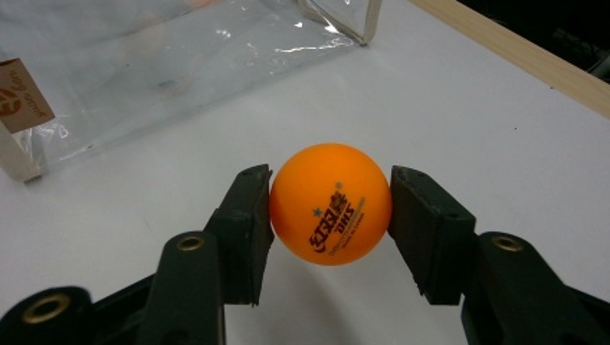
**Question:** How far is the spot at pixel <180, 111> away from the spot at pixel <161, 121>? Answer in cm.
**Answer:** 1.3cm

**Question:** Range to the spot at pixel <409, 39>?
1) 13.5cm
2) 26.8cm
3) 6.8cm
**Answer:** 2

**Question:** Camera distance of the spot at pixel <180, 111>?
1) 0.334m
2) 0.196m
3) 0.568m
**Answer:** 2

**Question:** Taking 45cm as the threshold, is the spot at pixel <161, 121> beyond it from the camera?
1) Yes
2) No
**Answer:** 2

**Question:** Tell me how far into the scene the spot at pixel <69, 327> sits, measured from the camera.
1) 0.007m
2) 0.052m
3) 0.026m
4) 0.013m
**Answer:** 2

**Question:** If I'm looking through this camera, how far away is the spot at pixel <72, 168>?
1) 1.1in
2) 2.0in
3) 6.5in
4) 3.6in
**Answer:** 3

